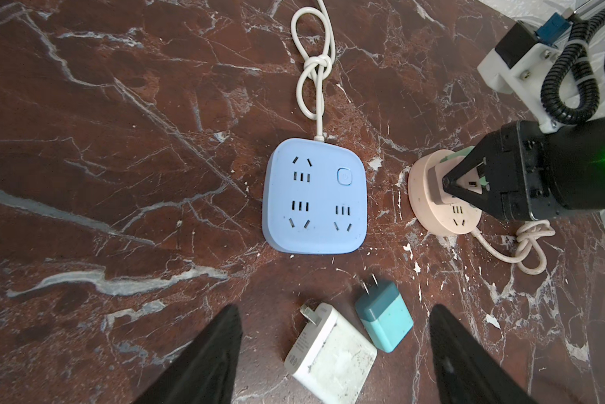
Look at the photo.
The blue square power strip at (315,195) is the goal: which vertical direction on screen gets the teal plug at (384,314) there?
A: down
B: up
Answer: B
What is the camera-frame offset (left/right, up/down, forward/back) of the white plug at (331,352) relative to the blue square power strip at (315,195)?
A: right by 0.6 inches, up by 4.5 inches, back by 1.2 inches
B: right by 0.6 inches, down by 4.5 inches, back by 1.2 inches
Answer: B
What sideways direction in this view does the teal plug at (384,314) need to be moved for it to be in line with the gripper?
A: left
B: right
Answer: A
